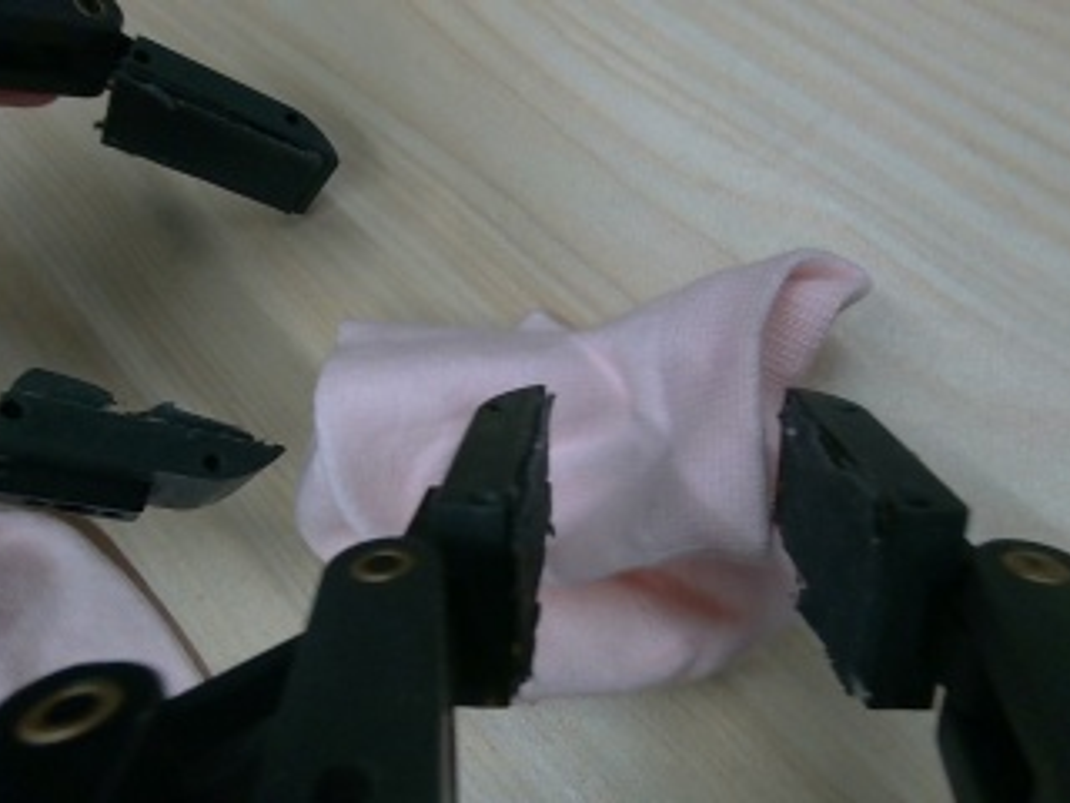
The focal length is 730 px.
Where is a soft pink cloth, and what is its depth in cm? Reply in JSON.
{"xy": [667, 577], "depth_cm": 12.2}
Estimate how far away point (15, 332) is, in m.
0.179
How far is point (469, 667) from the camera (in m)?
0.075
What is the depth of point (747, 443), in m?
0.099
